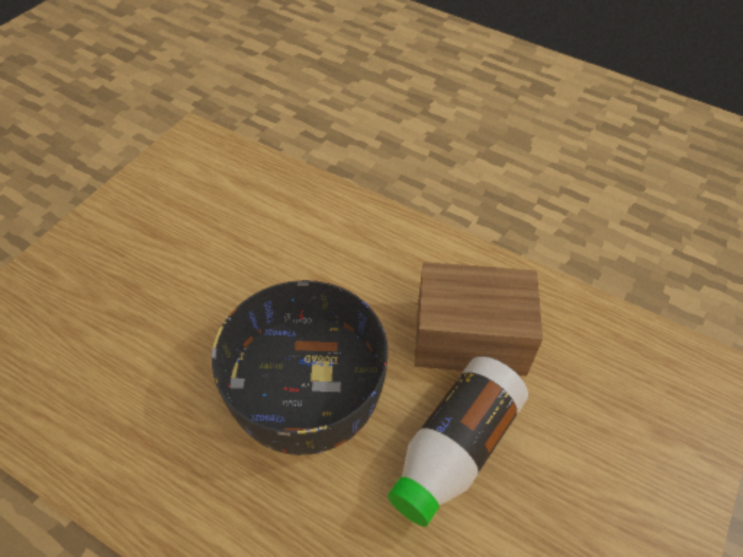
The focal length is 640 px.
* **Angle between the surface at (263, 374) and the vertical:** 90 degrees
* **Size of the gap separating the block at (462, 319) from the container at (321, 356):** 0.9 inches
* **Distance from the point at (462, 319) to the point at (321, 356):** 4.3 inches
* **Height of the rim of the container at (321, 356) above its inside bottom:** 1.7 inches
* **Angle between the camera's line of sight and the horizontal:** 53 degrees
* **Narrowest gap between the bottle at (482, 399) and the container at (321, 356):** 1.3 inches
